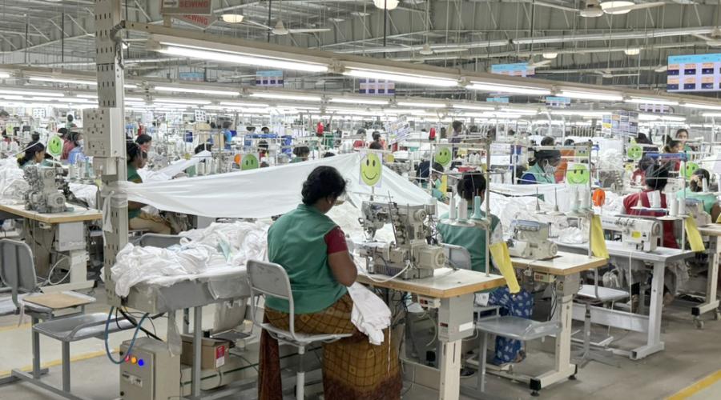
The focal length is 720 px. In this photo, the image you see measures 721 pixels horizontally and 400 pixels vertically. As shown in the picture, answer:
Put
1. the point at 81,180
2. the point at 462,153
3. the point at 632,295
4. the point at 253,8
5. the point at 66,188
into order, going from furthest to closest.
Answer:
the point at 253,8 → the point at 462,153 → the point at 81,180 → the point at 66,188 → the point at 632,295

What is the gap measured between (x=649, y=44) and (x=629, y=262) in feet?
42.9

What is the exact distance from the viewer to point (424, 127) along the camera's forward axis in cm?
2311

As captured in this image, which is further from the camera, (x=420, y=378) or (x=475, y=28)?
(x=475, y=28)

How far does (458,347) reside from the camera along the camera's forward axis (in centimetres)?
395

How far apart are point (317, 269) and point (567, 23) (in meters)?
11.7

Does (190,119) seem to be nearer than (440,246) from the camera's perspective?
No

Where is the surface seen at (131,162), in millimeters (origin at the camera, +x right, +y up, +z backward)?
(-1992, 331, -6305)

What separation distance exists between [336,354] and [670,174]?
5312mm

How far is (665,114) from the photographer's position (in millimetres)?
17297

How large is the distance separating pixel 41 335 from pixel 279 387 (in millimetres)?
2425

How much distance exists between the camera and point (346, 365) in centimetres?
388

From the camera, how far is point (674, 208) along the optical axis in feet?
20.0

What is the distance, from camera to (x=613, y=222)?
582cm

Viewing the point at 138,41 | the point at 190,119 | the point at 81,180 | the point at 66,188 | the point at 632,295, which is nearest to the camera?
the point at 138,41

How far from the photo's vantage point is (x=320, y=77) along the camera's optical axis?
91.1ft

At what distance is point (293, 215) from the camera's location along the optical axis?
12.4 ft

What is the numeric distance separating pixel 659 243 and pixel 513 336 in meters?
2.46

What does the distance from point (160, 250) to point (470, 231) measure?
1.95 m

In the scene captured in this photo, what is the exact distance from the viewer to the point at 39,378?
4.60 m

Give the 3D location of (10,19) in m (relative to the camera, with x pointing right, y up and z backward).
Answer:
(-8.75, 4.51, -18.08)

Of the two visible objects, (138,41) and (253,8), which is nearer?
(138,41)

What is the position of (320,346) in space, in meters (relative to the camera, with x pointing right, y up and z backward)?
(-0.24, -0.89, -4.41)
